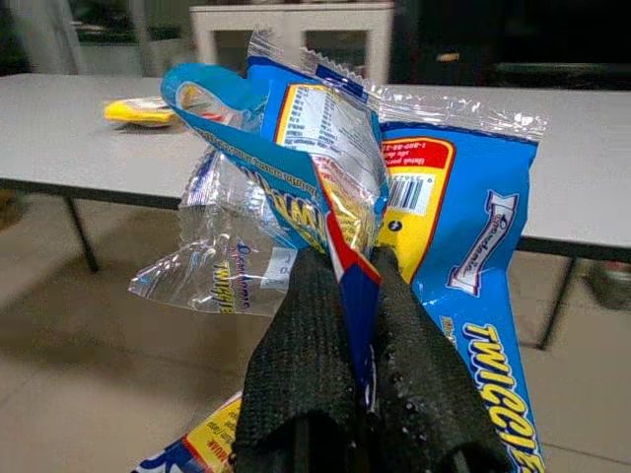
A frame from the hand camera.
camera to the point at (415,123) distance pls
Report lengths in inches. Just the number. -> 5.3
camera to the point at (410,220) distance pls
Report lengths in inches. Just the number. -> 4.7
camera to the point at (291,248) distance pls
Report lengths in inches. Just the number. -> 4.4
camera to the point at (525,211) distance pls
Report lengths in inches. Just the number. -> 4.8
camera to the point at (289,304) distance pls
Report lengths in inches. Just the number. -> 2.8
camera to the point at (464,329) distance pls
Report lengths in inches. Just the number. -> 4.4
